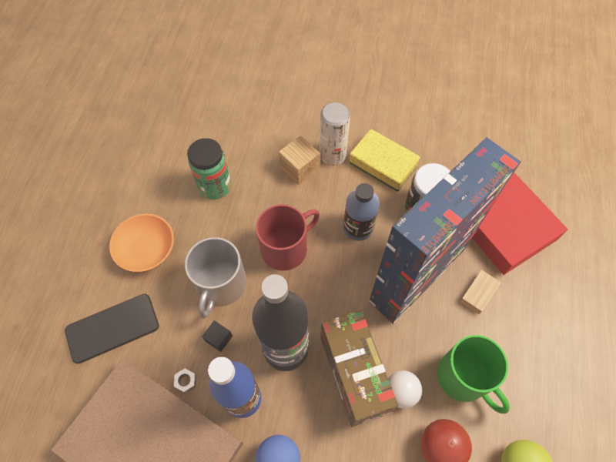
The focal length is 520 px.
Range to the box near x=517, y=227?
92.5 centimetres
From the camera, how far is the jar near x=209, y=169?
91.0 centimetres
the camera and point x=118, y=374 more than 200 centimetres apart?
No
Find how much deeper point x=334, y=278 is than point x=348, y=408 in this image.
15.1 centimetres
